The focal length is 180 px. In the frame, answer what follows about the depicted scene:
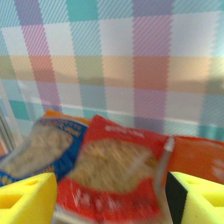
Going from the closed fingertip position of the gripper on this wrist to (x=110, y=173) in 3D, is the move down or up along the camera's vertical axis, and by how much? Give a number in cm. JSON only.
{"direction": "down", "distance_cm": 6.2}

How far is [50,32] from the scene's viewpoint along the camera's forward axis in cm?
51.5

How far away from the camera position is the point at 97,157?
318 millimetres

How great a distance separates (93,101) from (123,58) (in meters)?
0.168

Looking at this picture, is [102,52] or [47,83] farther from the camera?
[47,83]

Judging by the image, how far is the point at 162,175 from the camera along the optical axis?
31.1 cm

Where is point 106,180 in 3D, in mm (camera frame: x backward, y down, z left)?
(-284, 107, 8)

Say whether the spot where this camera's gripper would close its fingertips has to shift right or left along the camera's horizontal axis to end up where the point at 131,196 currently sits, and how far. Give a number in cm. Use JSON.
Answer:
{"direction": "right", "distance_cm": 2.8}

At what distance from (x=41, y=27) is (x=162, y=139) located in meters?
0.452

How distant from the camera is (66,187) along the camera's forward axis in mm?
273

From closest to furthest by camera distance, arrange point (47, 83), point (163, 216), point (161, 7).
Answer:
point (163, 216) → point (161, 7) → point (47, 83)

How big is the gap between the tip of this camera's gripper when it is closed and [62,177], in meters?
0.231

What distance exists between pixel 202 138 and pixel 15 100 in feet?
2.186

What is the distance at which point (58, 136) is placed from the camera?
14.56 inches

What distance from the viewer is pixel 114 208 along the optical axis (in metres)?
0.247

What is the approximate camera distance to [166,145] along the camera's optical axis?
0.359m

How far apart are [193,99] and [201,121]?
6.6cm

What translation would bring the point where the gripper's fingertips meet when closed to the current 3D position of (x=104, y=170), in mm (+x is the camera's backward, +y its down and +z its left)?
(-206, 59, 12)

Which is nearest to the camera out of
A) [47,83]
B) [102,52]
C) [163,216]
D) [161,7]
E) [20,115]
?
[163,216]

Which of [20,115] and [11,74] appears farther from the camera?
[20,115]

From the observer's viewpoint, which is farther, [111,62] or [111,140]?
[111,62]

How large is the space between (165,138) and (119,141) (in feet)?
0.322

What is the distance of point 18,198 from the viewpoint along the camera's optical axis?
0.068 meters

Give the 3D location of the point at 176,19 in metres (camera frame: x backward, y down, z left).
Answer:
(-0.389, -0.195, -0.137)

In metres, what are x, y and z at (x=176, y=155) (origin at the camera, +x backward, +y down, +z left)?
(-0.321, 0.077, -0.112)

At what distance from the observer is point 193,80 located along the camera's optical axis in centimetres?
43.4

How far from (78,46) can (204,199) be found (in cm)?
50.3
